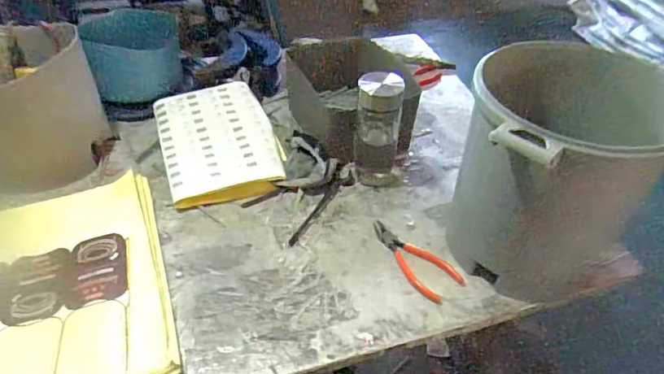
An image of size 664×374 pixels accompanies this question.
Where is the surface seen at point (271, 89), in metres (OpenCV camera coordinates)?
(-0.128, -0.207, 1.022)

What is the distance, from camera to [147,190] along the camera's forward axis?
774 millimetres

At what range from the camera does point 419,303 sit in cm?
64.4

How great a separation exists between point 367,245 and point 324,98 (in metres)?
0.378

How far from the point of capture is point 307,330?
1.993 feet

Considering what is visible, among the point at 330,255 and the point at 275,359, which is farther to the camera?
the point at 330,255

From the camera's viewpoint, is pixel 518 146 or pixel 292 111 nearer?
pixel 518 146

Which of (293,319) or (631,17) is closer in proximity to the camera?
(293,319)

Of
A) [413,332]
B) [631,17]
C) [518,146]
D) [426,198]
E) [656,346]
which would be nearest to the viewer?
[518,146]

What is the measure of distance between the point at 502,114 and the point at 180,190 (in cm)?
50.1

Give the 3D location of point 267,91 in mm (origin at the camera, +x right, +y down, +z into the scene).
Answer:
(-136, -201, 1020)

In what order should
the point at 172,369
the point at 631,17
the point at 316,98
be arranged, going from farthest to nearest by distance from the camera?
the point at 631,17
the point at 316,98
the point at 172,369

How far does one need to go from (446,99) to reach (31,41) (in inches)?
31.32

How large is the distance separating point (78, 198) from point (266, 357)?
1.343 feet

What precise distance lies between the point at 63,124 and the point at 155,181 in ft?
0.564

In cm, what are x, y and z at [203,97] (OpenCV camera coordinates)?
(-24.7, -17.0, 92.6)

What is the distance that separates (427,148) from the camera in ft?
2.958

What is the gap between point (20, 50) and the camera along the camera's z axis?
0.822 m

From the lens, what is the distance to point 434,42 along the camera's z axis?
2.461m

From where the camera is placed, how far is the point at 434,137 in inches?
36.43

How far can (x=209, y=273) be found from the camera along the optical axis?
66.9 centimetres

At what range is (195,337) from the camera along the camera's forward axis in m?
0.601

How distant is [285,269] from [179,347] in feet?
0.558
